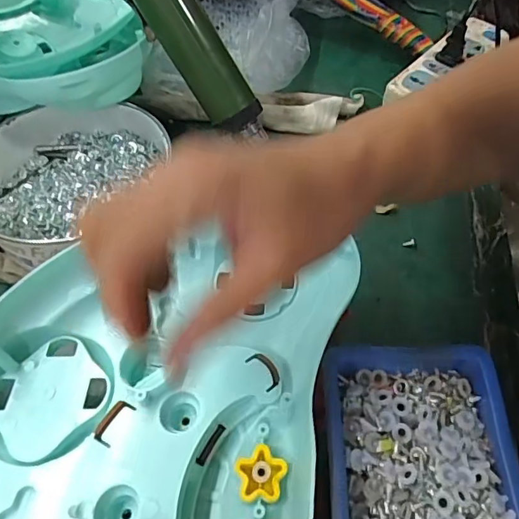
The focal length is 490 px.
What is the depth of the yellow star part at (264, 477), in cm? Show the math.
Edges: (264, 443), (264, 502)
Actual span: about 3.1 cm
Apparent span = 502 - 443 = 59 px
Distance from the camera = focal length * actual span / apparent span = 490 * 3.1 / 59 = 25.7 cm
